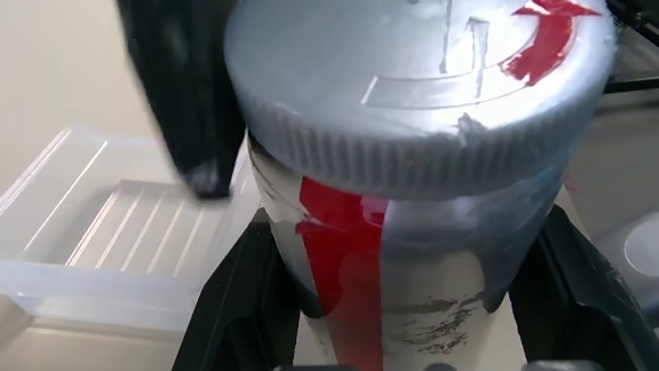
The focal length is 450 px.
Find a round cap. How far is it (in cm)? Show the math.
Location: (405, 64)
Opposite edges: (227, 65), (611, 65)
Apparent size = 611 − 227 = 384 px
Physical size ≈ 5.4 cm
Depth = focal length × physical size / apparent size = 450 × 5.4 / 384 = 6.3 cm
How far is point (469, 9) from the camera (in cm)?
6.7
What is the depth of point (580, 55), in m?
0.060
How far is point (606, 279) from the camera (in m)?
0.085
